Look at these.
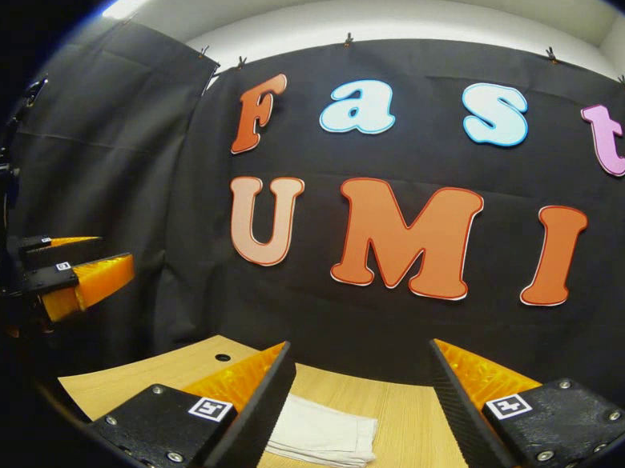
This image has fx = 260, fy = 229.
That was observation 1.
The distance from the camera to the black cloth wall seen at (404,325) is 61 cm.
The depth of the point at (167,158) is 83 cm.
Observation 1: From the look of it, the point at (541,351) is 43 cm from the camera.
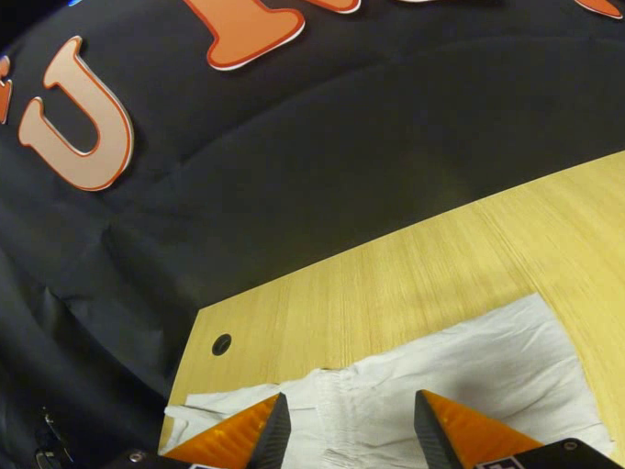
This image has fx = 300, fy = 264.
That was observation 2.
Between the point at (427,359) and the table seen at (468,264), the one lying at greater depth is the table seen at (468,264).
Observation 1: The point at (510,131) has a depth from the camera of 47 cm.
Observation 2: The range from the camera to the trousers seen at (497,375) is 21 cm.
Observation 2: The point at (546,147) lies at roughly 33 cm from the camera.
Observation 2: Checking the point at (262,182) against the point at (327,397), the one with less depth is the point at (327,397).
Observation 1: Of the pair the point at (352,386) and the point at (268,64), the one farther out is the point at (268,64).
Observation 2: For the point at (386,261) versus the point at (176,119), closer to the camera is the point at (176,119).
